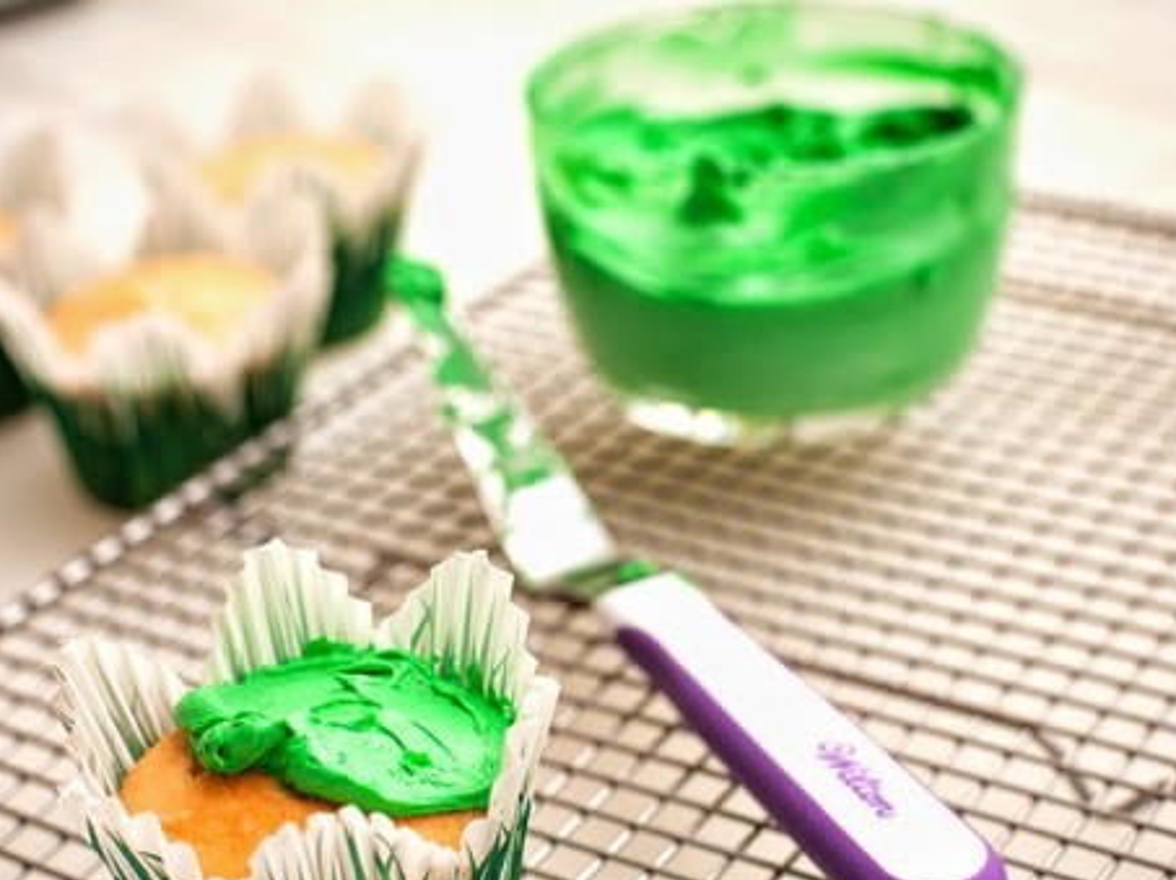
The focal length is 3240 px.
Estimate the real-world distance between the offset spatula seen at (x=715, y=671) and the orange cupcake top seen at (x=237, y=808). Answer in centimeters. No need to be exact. Close to 8 centimeters.
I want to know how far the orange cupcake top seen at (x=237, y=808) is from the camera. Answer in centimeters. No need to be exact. I'd estimate 47 centimeters.
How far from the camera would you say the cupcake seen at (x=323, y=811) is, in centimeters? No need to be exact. Roughly 47 centimeters from the viewpoint.
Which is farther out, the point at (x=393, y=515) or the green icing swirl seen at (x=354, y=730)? Looks like the point at (x=393, y=515).
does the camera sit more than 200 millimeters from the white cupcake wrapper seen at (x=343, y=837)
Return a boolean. true
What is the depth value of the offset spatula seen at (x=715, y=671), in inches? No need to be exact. 20 inches or so.
